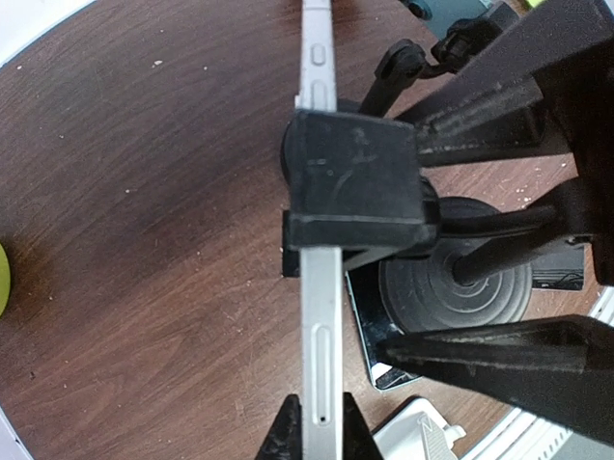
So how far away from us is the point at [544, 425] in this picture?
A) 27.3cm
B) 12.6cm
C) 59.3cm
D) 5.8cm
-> A
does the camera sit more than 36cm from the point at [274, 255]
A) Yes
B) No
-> B
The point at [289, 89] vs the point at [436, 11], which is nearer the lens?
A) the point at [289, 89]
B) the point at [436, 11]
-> B
